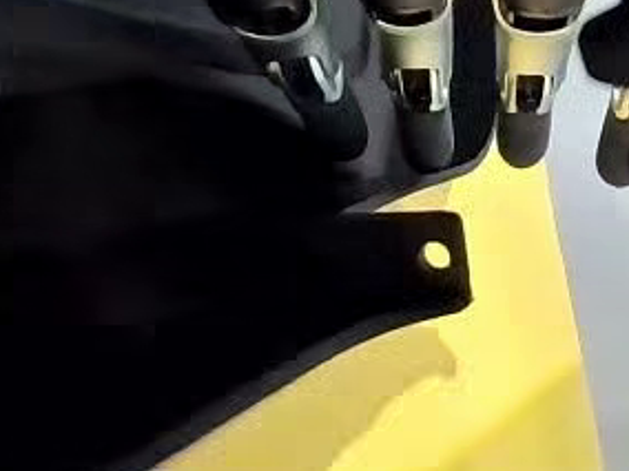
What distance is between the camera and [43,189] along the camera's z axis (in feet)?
0.401

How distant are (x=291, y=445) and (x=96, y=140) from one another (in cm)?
6.2

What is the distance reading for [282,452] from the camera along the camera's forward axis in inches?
5.02

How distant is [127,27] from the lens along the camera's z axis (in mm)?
135

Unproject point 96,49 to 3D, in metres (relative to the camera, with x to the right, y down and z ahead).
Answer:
(-0.035, -0.030, 0.133)

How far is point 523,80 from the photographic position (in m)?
0.139

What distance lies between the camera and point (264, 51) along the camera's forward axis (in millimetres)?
124

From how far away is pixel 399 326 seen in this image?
6.02 inches

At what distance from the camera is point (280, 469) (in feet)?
0.416

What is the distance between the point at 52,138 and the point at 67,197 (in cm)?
1.0

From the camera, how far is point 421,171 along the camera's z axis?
0.565 ft

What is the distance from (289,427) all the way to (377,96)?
82 millimetres

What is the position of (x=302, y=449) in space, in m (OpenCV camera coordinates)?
(-0.002, 0.041, 0.130)

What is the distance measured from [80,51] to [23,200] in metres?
0.028

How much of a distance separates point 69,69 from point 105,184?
0.064ft

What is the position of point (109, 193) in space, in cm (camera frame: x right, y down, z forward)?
(-3.3, -0.6, 12.8)

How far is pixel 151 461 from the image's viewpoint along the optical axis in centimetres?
11.5
